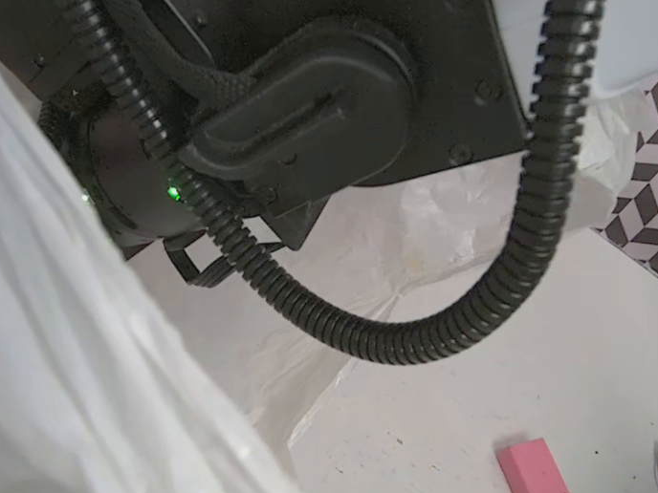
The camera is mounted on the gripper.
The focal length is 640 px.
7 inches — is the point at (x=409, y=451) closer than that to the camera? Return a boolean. false
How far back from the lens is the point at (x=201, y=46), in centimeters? Somewhere near 15.2 centimeters.
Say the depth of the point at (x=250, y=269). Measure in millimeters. About 156 millimeters from the camera.
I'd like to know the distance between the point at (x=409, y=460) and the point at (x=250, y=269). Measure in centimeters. Best guess: 24.7 centimeters.
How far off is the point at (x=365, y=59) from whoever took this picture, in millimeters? Somewhere near 136 millimeters.
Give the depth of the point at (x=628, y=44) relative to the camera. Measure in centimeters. The point at (x=628, y=44) sits about 13.2 centimeters away.
